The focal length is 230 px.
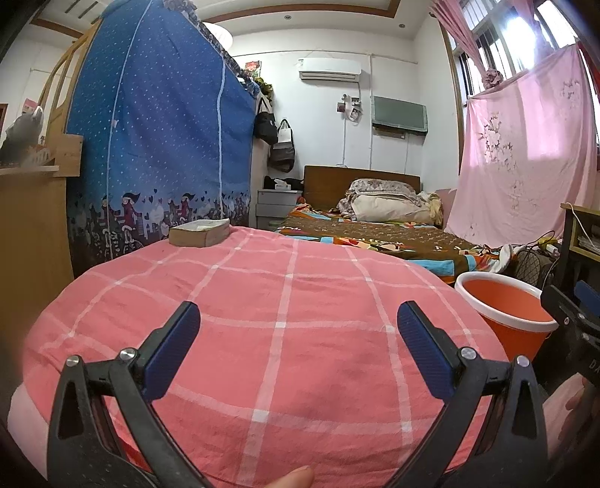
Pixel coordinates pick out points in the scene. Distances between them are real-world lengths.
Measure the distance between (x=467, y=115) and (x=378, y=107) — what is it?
1209 millimetres

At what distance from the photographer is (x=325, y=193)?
2594mm

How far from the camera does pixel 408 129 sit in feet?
7.704

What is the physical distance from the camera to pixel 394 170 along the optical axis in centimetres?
255.7

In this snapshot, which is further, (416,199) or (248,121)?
(416,199)

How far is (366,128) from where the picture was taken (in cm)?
250.9

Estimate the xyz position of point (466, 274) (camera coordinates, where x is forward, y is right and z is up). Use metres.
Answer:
(0.416, 0.390, -0.079)

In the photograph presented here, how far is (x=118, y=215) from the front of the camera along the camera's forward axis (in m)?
0.629

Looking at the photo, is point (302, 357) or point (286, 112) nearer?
point (302, 357)

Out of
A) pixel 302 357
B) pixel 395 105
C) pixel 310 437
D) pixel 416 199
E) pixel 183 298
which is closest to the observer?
pixel 310 437

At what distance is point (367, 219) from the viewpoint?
201.8cm

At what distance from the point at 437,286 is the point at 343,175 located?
242.9cm

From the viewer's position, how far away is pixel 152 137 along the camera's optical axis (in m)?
0.713

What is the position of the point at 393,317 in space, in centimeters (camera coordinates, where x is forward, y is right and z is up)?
(21.7, 10.3, -8.2)

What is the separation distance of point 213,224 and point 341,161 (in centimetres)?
246.0

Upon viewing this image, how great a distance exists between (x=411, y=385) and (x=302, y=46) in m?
3.550

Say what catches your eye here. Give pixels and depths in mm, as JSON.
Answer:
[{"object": "flat rectangular cardboard-coloured box", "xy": [199, 233], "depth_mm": 407}]

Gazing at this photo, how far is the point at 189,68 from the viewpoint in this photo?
82.1cm
